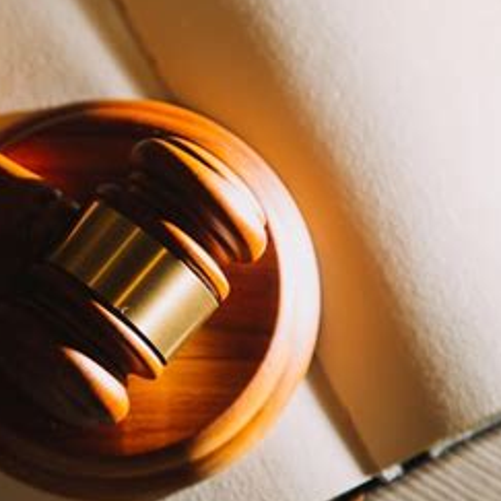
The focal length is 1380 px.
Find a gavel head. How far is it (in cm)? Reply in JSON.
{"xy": [128, 281], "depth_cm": 31.9}
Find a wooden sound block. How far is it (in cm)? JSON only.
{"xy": [194, 378], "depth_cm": 35.9}
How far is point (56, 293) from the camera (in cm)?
32.2
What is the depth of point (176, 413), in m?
0.357
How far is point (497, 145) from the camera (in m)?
0.394
